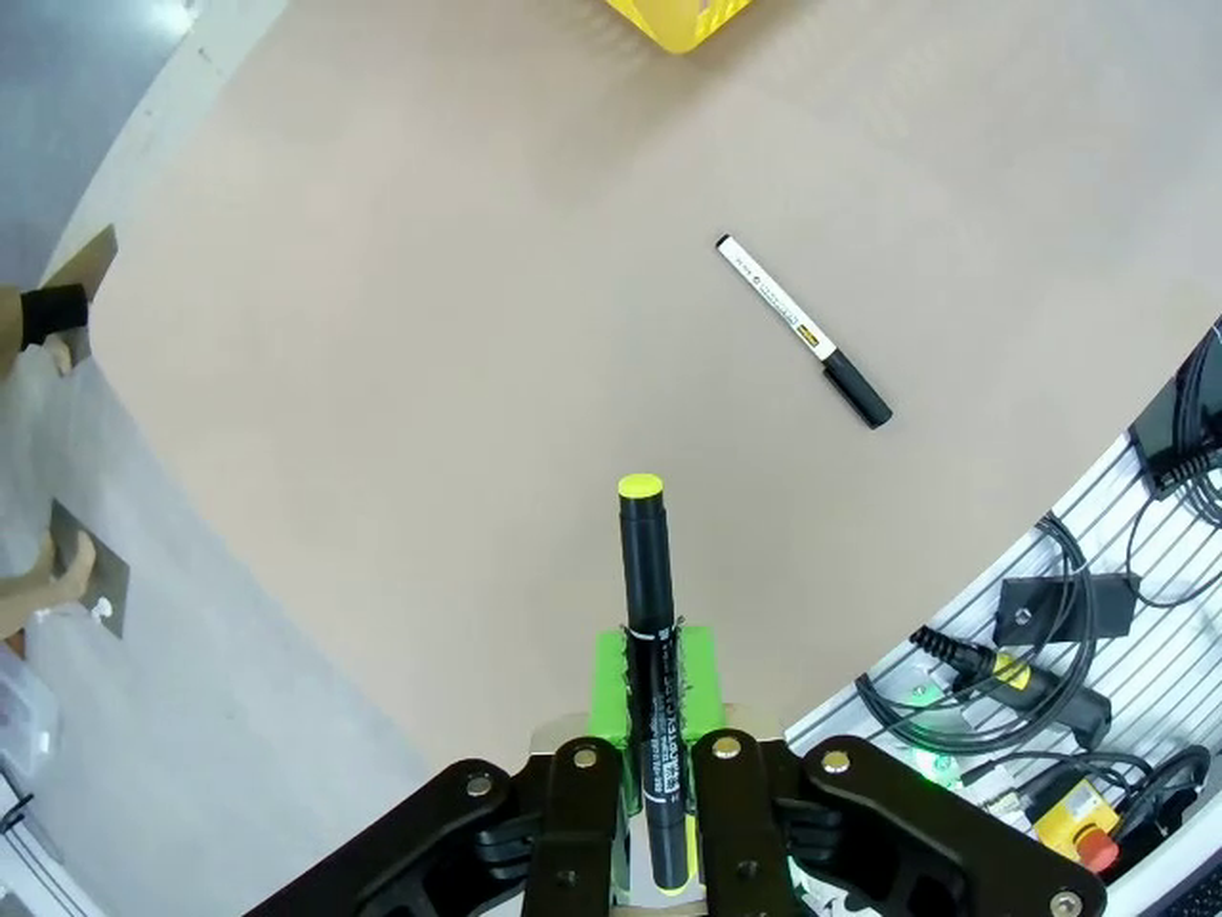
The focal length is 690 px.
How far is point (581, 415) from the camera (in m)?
0.404
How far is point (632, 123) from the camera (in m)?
0.362
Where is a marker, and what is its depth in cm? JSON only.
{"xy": [842, 373], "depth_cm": 36.7}
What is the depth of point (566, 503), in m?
0.417
